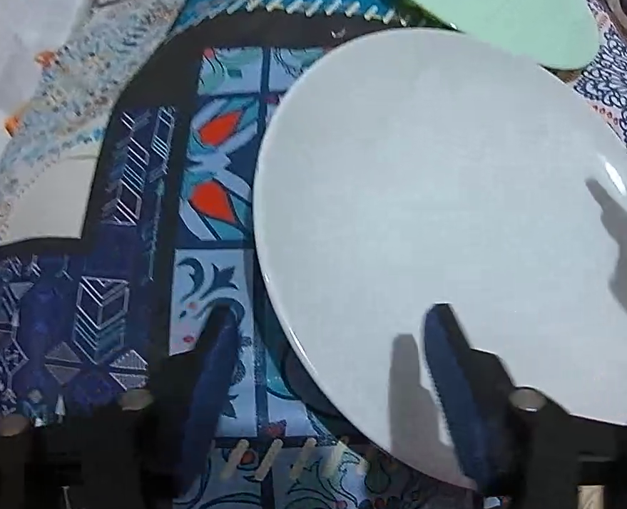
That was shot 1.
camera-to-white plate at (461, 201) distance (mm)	163
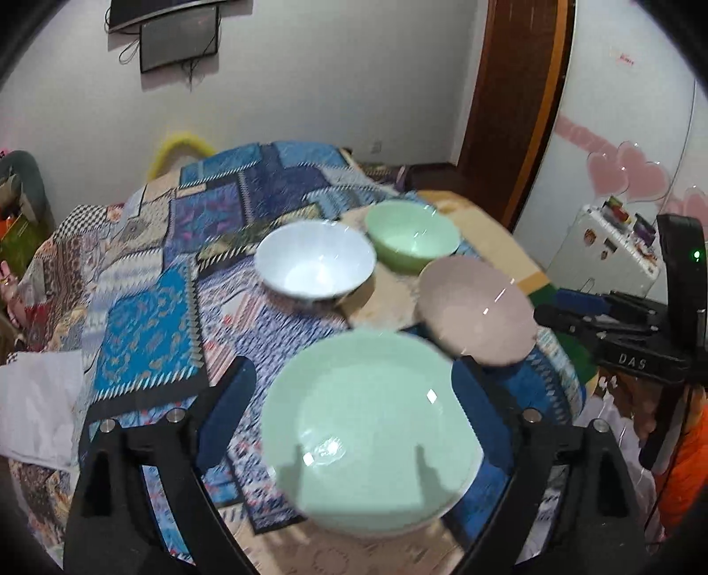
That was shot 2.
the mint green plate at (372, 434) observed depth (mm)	217
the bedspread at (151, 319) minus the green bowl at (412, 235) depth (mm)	-153
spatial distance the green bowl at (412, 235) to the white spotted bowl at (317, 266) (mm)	174
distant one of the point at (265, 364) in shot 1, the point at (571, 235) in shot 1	point at (571, 235) in shot 1
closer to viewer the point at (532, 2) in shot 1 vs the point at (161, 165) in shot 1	point at (161, 165) in shot 1
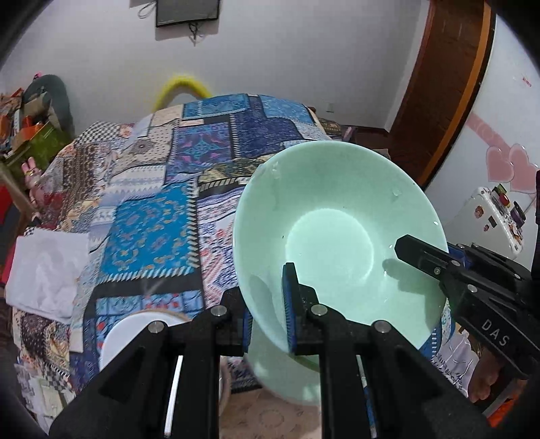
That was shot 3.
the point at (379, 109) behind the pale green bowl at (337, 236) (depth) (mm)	1655
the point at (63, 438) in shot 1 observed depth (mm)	70
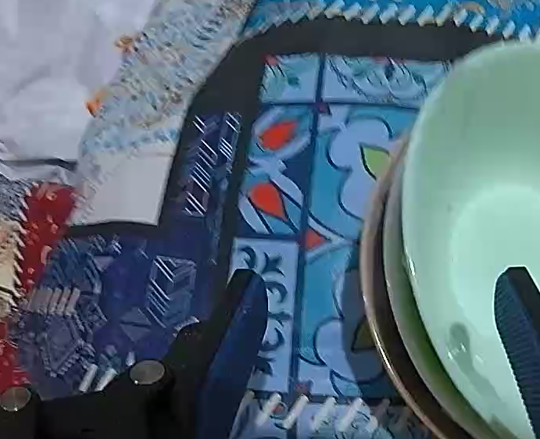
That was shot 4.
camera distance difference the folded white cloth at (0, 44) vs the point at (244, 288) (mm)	338
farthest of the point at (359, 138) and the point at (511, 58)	point at (359, 138)
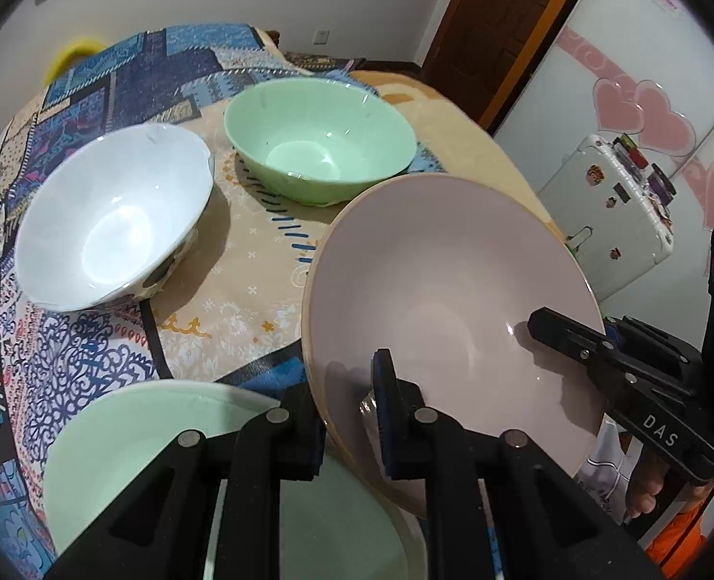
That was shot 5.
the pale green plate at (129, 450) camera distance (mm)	91
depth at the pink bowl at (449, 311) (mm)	159
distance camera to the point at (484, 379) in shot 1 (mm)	85
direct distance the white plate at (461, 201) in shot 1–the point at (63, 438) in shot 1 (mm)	152
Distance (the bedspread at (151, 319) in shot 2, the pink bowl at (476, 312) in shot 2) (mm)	438
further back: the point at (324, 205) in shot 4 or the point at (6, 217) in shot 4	point at (6, 217) in shot 4
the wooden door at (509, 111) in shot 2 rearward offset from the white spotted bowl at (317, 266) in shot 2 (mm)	1080
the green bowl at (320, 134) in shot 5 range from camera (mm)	237
